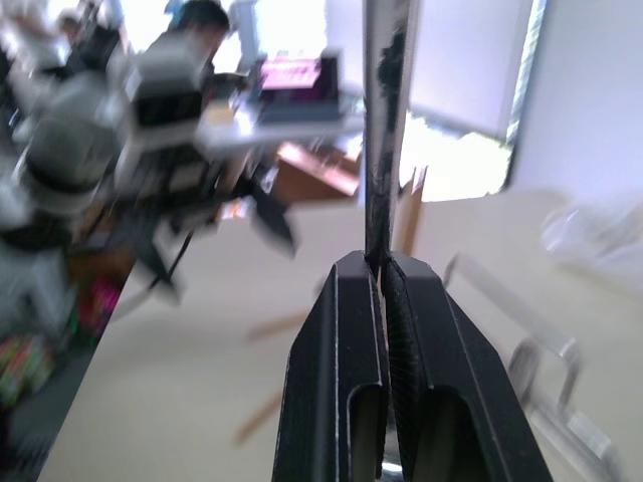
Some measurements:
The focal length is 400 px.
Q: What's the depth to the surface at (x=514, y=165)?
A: 42.3 inches.
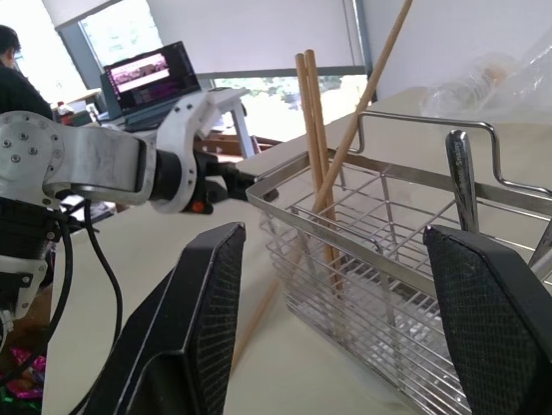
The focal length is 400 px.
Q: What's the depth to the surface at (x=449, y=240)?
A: 3.4 inches.
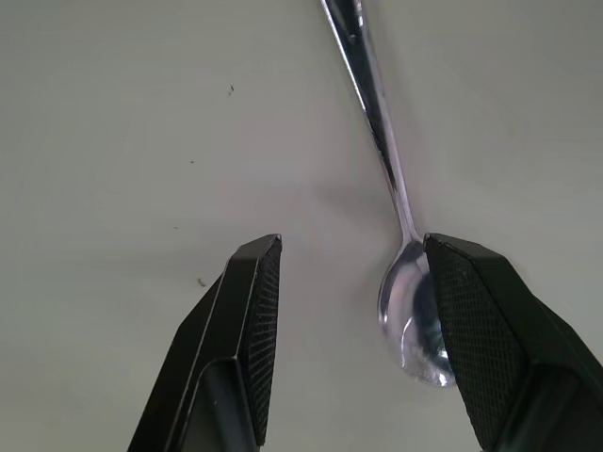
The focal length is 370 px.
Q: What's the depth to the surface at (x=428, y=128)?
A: 4.4 inches.
